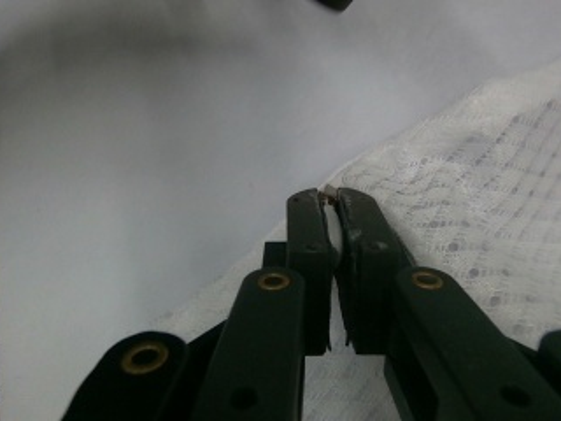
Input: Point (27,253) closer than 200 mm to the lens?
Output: yes
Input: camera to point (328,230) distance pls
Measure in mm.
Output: 92 mm
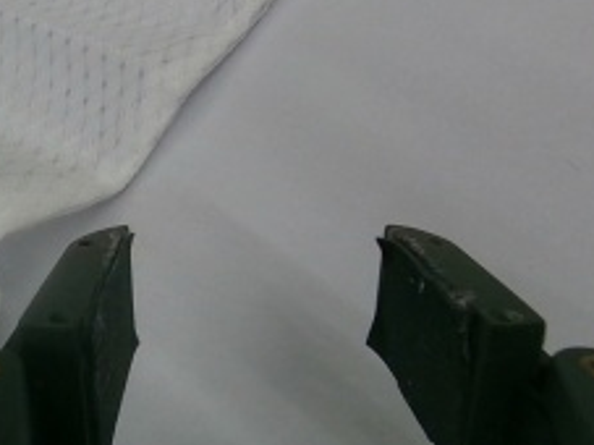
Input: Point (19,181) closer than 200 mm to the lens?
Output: yes
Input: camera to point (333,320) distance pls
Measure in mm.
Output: 139 mm
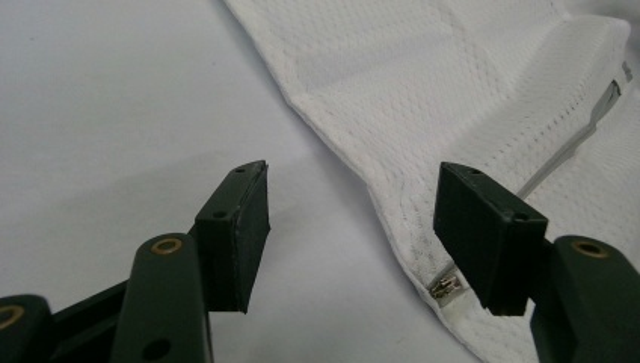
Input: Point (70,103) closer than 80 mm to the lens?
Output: no
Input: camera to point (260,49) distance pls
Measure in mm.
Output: 159 mm
